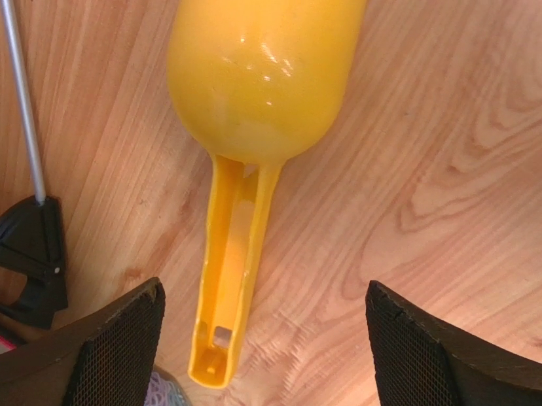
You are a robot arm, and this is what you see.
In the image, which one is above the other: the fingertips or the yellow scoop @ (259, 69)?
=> The yellow scoop @ (259, 69)
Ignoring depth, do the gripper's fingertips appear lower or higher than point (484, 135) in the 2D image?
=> Lower
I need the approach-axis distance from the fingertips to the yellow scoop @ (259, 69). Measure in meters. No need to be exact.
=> Approx. 0.03 meters
